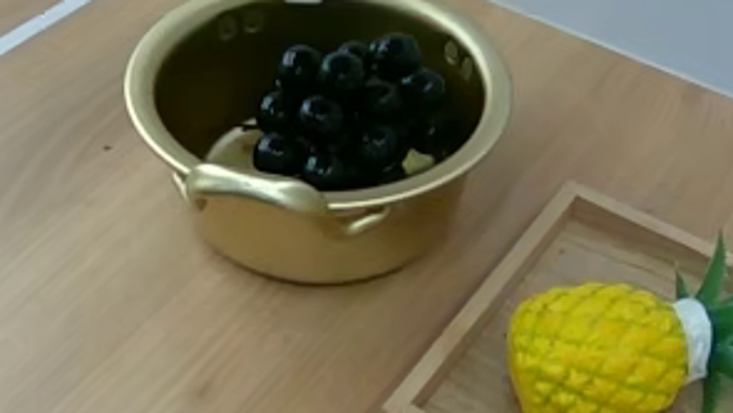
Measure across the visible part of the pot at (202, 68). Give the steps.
Physical size ≈ 14.5 cm
Edge pixels: (142, 134), (497, 140)
Size in the image = √((497 − 142)² + (140 − 134)²) = 355 px
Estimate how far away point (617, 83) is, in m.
0.558
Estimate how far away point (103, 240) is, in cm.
44.5
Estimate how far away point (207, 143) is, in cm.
47.5
